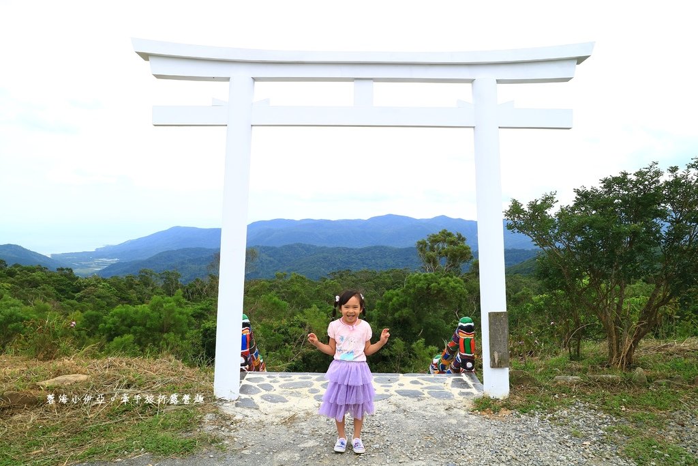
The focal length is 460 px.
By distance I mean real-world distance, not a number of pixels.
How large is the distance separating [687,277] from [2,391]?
620cm

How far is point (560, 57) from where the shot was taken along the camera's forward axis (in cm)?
427

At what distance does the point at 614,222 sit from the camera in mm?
4387

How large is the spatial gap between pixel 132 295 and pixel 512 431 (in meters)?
13.0

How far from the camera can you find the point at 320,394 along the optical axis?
4375mm

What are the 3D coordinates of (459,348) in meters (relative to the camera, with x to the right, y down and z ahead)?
(1.24, 1.29, 5.12)

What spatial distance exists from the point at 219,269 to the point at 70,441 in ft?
5.54

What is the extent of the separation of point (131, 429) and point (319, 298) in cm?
966

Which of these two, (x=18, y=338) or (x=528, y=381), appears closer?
(x=528, y=381)

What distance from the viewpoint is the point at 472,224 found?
175ft

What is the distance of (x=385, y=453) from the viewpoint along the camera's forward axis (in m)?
3.14

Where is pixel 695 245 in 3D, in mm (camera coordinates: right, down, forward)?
(3310, 124, 4367)

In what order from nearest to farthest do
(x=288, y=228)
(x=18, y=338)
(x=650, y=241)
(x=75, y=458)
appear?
(x=75, y=458)
(x=650, y=241)
(x=18, y=338)
(x=288, y=228)

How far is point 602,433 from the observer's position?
342cm

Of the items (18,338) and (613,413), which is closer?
(613,413)

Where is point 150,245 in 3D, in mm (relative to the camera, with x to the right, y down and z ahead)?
(-25245, 1559, 58094)

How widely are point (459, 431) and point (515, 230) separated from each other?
221cm

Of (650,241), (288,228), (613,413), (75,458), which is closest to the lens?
(75,458)

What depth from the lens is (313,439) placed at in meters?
3.38

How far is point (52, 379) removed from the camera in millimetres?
4051

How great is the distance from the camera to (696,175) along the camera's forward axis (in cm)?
449

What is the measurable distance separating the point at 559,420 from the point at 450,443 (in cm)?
104

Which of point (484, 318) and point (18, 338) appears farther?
point (18, 338)
